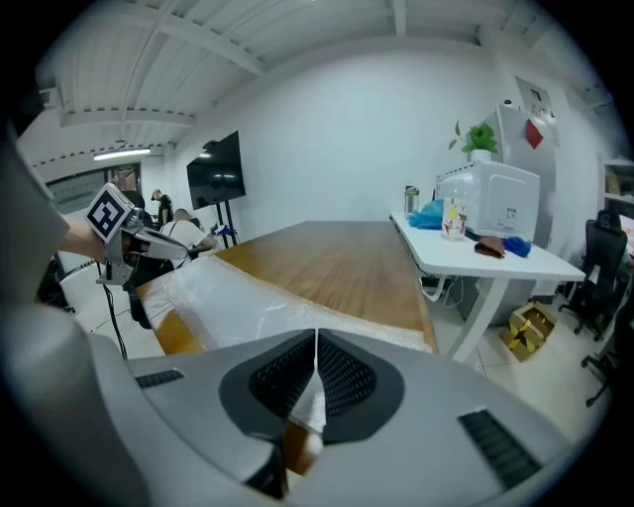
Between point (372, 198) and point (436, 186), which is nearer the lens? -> Point (436, 186).
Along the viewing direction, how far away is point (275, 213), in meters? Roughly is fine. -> 1.7 metres.
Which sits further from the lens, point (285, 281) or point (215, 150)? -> Point (215, 150).
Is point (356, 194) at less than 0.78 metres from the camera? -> No.
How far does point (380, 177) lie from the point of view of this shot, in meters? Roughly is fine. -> 1.1 metres.
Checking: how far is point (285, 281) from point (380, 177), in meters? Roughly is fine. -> 1.3 metres.
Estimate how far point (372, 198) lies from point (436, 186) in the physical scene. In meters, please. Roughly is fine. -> 0.6 metres.
